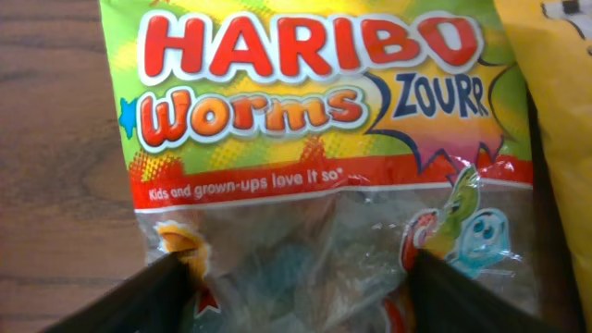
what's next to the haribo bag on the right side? a yellow packet
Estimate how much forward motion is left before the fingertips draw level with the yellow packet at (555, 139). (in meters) 0.015 metres
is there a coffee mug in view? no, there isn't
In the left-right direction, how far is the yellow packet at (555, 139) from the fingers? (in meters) Right 0.081 metres
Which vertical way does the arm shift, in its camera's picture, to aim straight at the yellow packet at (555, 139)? Up
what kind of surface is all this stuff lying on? a brown wood-look surface
